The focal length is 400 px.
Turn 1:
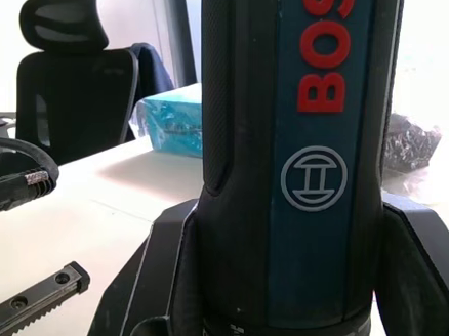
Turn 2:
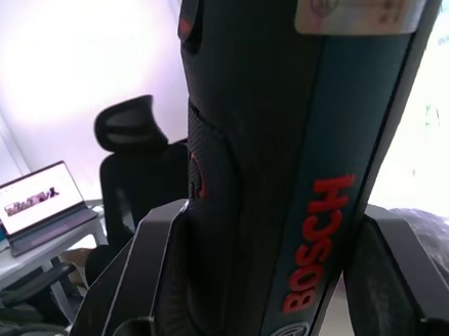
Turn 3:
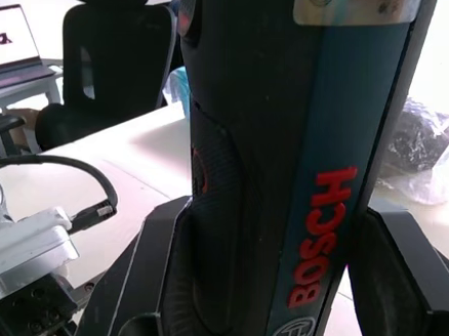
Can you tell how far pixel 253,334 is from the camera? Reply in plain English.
Close to 84 mm.

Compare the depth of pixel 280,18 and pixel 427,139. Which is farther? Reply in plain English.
It would be pixel 427,139.

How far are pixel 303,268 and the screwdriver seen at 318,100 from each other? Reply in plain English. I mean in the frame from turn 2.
33 mm or so.

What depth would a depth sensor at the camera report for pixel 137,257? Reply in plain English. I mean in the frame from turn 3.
69 mm from the camera.

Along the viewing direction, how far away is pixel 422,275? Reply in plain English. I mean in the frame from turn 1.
63 mm.

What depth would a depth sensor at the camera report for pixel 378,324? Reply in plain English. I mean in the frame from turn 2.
It's 67 mm away.

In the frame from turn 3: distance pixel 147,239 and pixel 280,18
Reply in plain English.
Just about 44 mm.

